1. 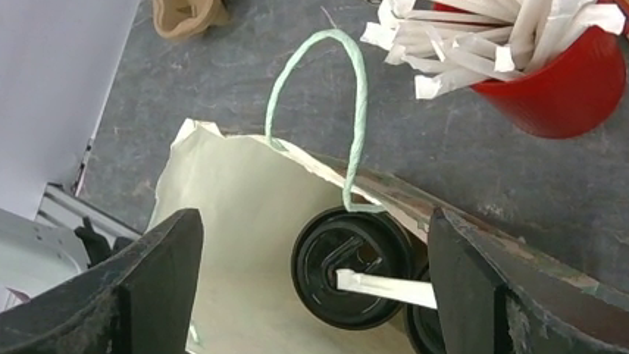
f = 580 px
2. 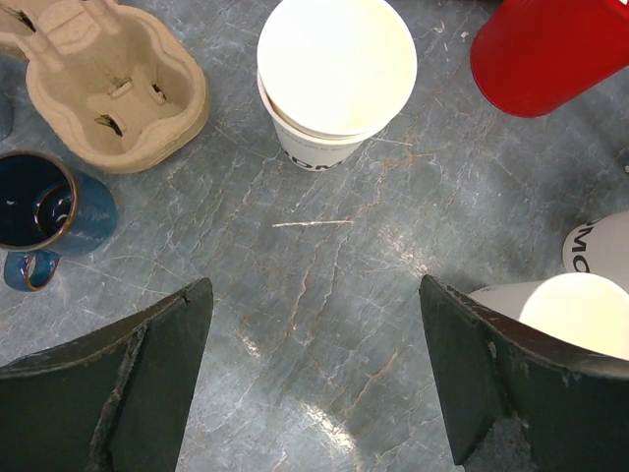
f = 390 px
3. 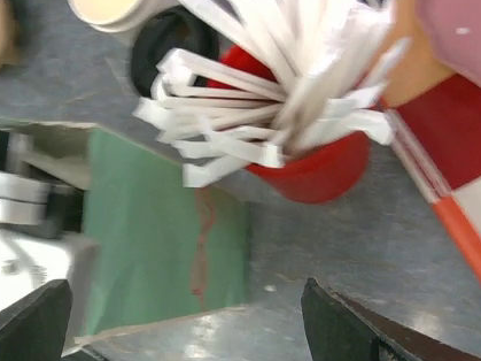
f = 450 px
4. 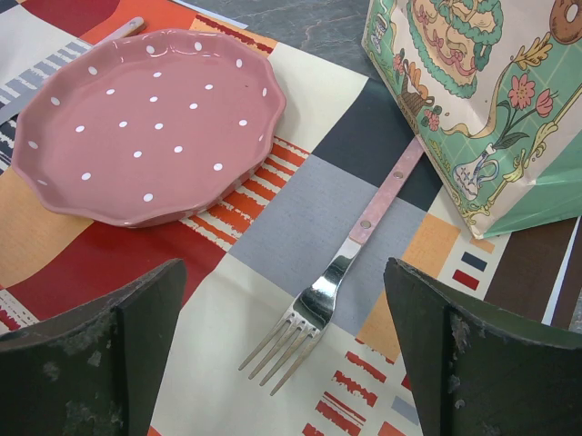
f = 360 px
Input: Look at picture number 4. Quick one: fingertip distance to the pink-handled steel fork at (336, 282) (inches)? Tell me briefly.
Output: The separation between the fingertips and the pink-handled steel fork at (336, 282) measures 2.7 inches.
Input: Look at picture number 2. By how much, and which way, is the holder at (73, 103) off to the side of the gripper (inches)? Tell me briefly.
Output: Measured left/right from the fingertips, the holder at (73, 103) sits 7.0 inches to the left.
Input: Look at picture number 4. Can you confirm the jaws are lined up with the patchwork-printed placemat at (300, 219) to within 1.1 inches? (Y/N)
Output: N.
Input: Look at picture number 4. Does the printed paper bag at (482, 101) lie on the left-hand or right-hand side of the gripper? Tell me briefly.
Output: With the gripper as reference, the printed paper bag at (482, 101) sits to the right.
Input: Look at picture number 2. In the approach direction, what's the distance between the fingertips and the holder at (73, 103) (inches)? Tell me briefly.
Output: The along-axis distance from the fingertips to the holder at (73, 103) works out to 6.8 inches.
